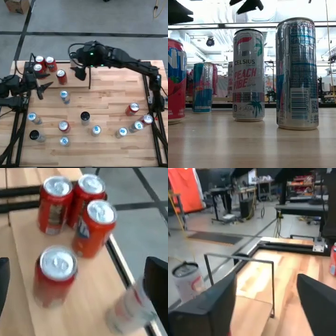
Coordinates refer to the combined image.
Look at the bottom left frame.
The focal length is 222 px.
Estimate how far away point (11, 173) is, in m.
0.651
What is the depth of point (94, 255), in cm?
45.8
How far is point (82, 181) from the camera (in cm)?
43.1
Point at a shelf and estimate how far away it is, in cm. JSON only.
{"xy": [24, 256], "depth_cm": 45.7}
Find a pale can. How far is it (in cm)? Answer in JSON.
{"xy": [130, 308], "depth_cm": 31.1}
